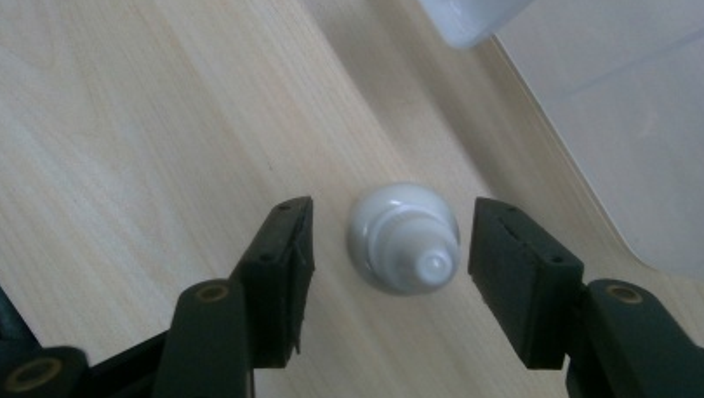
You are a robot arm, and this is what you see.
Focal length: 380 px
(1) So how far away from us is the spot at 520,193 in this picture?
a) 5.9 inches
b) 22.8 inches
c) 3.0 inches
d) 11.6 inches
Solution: a
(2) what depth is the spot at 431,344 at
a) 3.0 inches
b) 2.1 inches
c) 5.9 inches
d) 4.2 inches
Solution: c
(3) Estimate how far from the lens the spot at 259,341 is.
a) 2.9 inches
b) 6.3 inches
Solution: a
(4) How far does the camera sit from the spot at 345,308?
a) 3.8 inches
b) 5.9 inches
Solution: b
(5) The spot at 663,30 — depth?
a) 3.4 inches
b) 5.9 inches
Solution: b
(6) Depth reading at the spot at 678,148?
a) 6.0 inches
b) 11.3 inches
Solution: a
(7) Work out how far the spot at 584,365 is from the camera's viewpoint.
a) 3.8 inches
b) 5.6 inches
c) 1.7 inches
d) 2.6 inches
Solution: d
